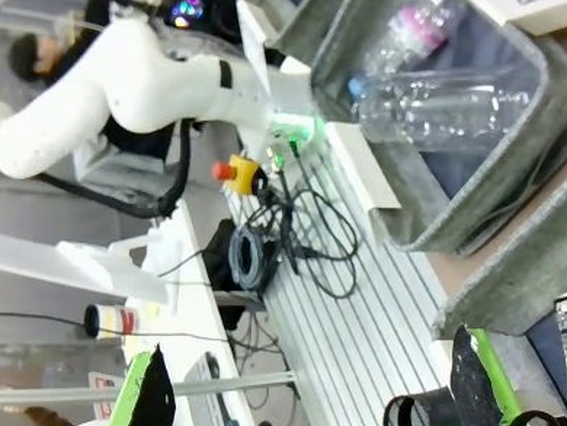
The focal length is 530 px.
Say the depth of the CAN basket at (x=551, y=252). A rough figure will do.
~400 millimeters
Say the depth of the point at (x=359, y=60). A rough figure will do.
~632 millimeters
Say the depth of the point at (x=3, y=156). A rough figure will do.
~840 millimeters
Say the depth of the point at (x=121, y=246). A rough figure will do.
~1304 millimeters
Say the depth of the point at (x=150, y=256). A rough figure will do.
~1347 millimeters
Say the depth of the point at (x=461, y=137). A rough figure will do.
~514 millimeters
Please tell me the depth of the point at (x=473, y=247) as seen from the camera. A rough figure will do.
~506 millimeters
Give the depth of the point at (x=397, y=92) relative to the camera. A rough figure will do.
~574 millimeters
